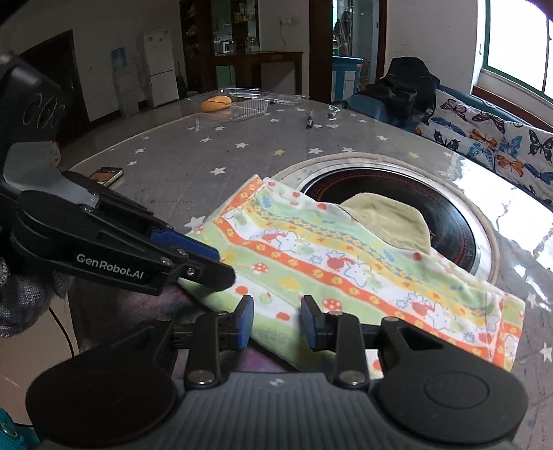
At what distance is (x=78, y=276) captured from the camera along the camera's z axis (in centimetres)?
8.5

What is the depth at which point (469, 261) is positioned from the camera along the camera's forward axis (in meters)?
0.228

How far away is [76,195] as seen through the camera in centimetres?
12.7

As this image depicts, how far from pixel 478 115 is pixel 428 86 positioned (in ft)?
1.352

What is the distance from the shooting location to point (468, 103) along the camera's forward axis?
4.105 ft

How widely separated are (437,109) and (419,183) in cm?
161.4

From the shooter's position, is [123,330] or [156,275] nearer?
[156,275]

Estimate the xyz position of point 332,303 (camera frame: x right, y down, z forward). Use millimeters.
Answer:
(40, 45, 175)

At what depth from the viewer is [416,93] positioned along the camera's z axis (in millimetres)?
1225

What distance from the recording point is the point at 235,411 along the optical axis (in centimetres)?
4.5

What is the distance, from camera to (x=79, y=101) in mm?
3110

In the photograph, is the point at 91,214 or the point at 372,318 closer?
the point at 91,214

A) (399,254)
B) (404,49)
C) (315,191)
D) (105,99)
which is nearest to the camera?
(399,254)

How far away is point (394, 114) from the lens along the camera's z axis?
132.8 centimetres

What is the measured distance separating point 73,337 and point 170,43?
4960 millimetres

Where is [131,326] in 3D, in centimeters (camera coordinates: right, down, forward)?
(-12.2, 7.3, 18.6)

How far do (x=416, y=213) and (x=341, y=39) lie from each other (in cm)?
417.6

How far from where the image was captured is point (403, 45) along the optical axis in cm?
146.6

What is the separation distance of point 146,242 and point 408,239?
236mm

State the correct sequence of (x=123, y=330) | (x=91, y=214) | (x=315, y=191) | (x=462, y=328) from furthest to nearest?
(x=315, y=191) > (x=123, y=330) > (x=462, y=328) > (x=91, y=214)

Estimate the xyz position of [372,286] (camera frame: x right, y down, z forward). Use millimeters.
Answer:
(73, 35, 184)

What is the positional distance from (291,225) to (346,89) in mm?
3684
